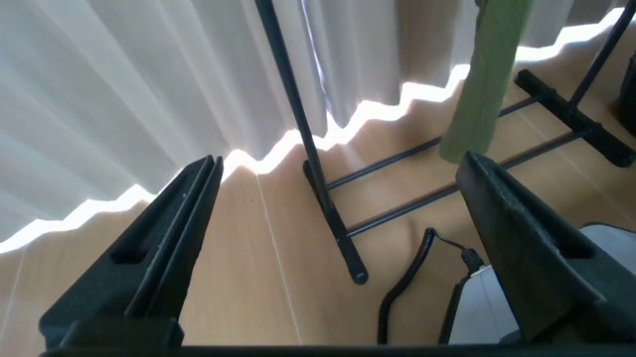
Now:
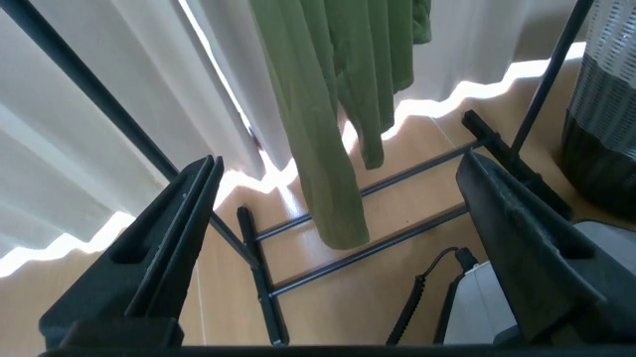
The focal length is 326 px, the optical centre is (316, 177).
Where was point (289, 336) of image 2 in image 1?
[368, 272]
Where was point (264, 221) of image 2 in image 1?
[330, 173]
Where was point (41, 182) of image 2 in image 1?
[130, 125]
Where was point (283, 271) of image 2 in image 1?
[354, 216]
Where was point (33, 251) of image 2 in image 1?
[103, 203]
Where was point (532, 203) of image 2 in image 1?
on the gripper
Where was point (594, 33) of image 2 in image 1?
out of view
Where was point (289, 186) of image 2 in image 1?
[350, 143]
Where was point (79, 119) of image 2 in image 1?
[178, 58]
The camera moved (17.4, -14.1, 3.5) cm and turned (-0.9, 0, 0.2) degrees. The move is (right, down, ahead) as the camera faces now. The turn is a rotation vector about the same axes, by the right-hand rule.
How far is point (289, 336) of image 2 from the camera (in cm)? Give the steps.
Same point in image 1: (368, 272)
Lens distortion: small
With the camera's turn undone = (368, 272) rotated by (0.9, 0, -0.2) degrees = (368, 266)
Shift in x = 368 − 289 = 79 px
Pixels from centre = 368 − 316 = 52 px
Depth = (focal length × move right − pixels from centre × move ahead) / shift = (326 × 17.4 − 52 × 3.5) / 79 = (5672.4 − 182) / 79 = 5490.4 / 79 = 69.5 cm
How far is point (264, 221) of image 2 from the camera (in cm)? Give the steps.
Same point in image 1: (330, 173)
Lens distortion: small
With the camera's turn undone = (330, 173) rotated by (0.9, 0, -0.2) degrees = (330, 168)
Shift in x = 330 − 264 = 66 px
Pixels from centre = 330 − 316 = 14 px
Depth = (focal length × move right − pixels from centre × move ahead) / shift = (326 × 17.4 − 14 × 3.5) / 66 = (5672.4 − 49) / 66 = 5623.4 / 66 = 85.2 cm
